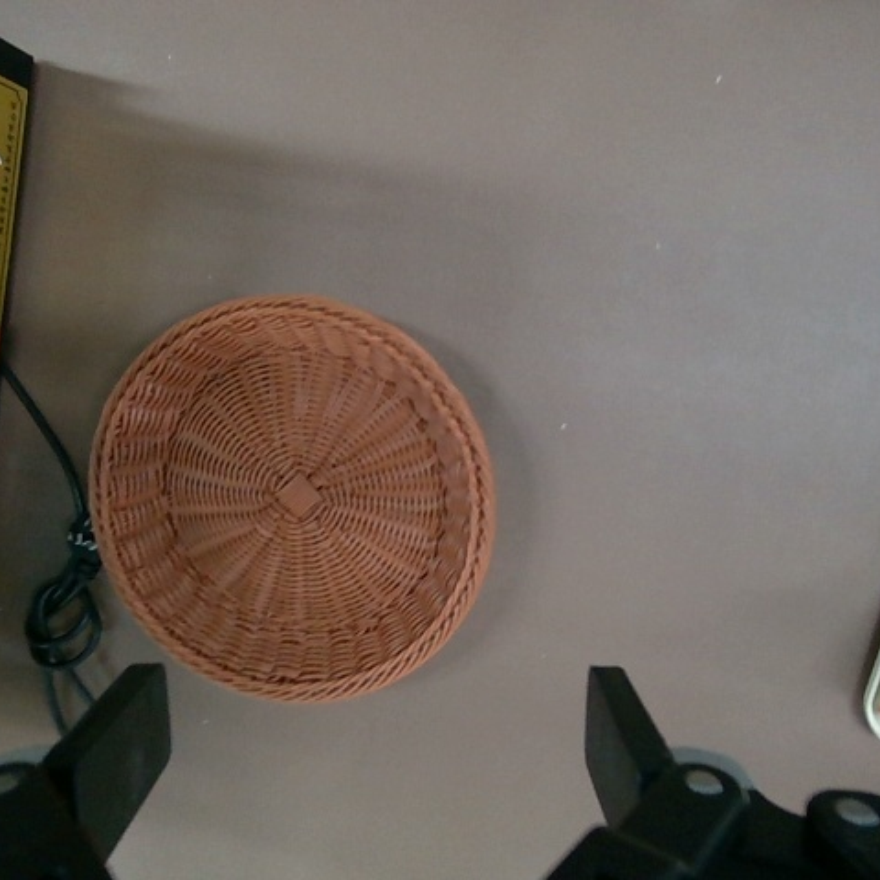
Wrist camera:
[request] Forward gap along the approach axis between gripper tips and the basket at pixel (294,505)? Answer in a sentence.
[reply] I'd say 37.0 cm.
[request] Left/right offset of the basket at pixel (294,505) with respect to the end effector? Tell me briefly.
[reply] Close to 9.2 cm to the left.
